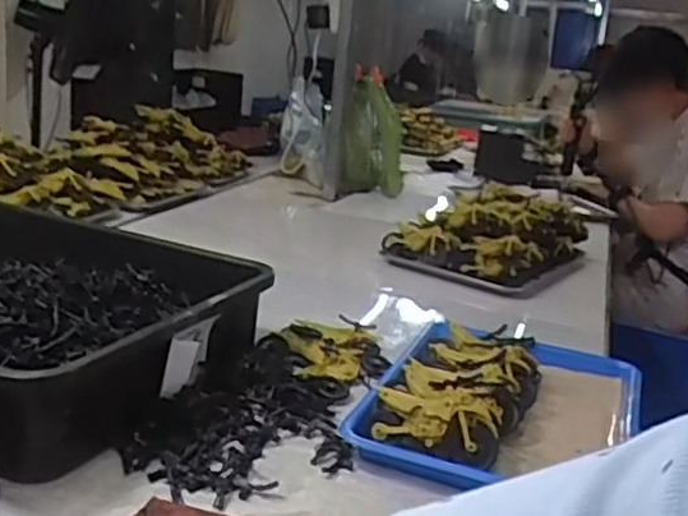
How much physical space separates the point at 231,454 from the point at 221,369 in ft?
0.368

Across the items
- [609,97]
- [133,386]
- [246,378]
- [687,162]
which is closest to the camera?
[133,386]

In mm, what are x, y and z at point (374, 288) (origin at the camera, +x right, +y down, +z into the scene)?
(50, 49, 1240)

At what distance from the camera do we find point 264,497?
1.957 feet

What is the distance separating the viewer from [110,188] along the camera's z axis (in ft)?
4.672

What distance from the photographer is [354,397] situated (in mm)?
779

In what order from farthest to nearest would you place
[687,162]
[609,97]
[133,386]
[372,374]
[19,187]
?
1. [609,97]
2. [687,162]
3. [19,187]
4. [372,374]
5. [133,386]

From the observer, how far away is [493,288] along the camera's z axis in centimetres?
116.6

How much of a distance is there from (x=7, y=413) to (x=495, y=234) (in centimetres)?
89.4

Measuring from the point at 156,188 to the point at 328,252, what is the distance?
1.382 ft

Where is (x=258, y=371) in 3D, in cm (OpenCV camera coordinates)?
(-8.4, 11.2, 75.5)

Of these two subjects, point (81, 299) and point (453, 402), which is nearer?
point (453, 402)

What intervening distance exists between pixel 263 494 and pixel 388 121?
1250mm

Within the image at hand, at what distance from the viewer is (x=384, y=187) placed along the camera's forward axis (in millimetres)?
1842

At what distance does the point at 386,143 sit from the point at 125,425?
49.62 inches

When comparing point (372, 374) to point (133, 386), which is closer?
point (133, 386)

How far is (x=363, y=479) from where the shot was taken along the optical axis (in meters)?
0.632

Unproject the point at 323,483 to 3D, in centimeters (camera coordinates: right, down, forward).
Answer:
(-1.7, 18.4, 62.3)

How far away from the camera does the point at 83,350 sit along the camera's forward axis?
72.5cm

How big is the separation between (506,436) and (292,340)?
28.0 centimetres

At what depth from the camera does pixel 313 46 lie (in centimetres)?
181.6

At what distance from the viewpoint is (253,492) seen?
60.0 centimetres

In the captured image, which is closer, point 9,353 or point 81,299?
point 9,353
